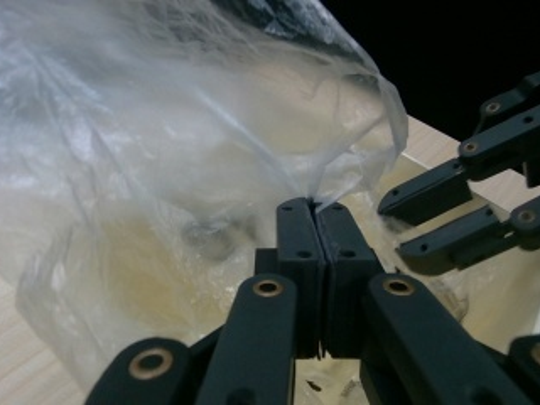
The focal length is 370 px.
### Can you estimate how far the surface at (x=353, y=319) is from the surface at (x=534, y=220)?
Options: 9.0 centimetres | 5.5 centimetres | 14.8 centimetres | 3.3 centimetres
9.0 centimetres

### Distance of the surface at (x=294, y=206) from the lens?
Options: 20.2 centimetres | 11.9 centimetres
11.9 centimetres

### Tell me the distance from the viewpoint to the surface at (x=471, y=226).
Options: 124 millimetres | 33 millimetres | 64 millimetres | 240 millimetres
124 millimetres

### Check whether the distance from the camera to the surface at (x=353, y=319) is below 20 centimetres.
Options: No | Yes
Yes

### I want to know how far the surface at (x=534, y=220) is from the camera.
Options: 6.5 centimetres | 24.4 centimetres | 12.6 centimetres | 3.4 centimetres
12.6 centimetres

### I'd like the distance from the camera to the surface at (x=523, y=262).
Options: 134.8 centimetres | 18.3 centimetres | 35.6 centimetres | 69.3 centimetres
18.3 centimetres

